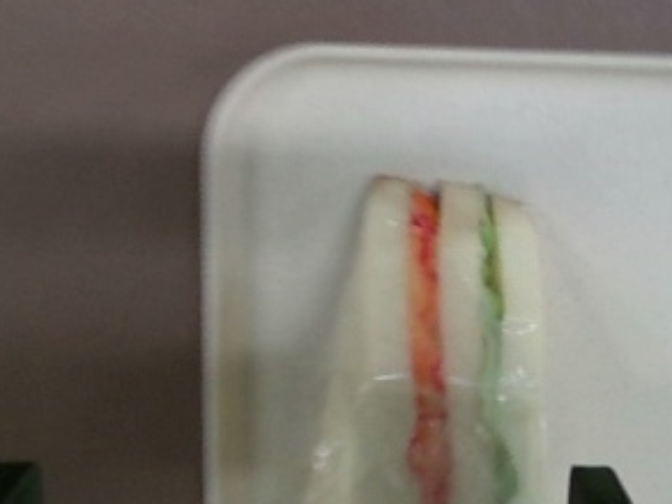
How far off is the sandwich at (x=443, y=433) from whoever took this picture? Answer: 0.226 metres
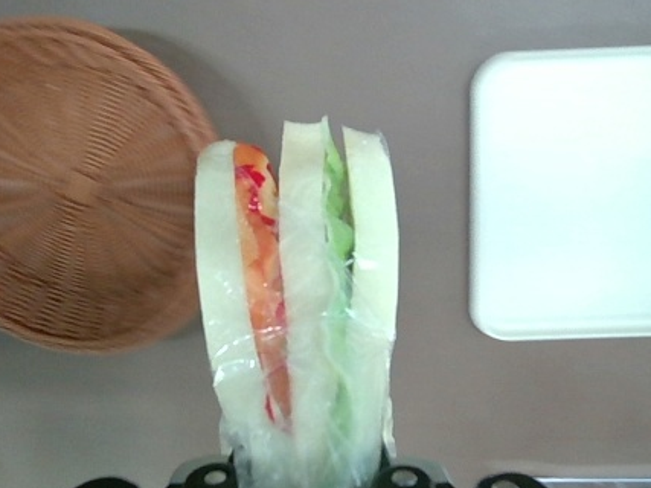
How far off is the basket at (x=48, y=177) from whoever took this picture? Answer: 0.558 metres
